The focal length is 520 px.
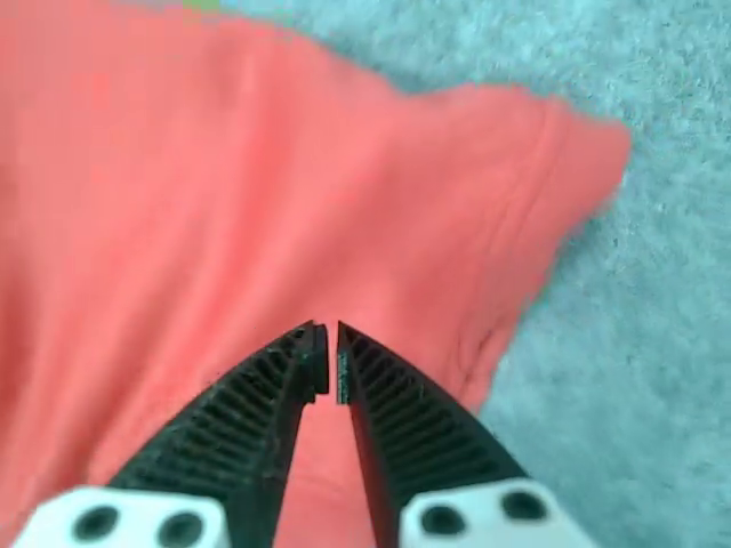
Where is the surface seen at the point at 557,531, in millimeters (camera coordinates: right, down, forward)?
(27, 36, 71)

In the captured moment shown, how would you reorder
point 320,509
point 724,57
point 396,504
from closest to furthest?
1. point 396,504
2. point 724,57
3. point 320,509

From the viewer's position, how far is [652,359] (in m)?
0.19

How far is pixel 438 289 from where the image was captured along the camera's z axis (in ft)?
0.64

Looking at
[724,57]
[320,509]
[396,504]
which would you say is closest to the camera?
[396,504]

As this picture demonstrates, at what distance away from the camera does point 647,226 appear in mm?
177

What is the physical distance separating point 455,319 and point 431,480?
11.4cm

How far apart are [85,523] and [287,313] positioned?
13.0cm

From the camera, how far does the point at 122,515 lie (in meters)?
0.07

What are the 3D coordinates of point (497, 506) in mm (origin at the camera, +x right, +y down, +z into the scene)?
(20, 34, 75)

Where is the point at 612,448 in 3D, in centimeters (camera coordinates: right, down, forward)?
(9.5, 6.7, 19.5)

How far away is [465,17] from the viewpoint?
16.9 cm

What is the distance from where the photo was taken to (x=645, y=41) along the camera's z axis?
6.48 inches

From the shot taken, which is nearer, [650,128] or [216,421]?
[216,421]

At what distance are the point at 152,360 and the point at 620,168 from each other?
0.19m

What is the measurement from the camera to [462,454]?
0.09m

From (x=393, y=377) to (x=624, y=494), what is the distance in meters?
0.14

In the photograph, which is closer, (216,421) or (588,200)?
(216,421)

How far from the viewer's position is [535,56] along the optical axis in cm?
17.0

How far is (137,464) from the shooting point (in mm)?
85

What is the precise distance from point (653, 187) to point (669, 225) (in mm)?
14

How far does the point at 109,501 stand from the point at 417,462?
0.155ft

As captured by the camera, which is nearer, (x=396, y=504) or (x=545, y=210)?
(x=396, y=504)
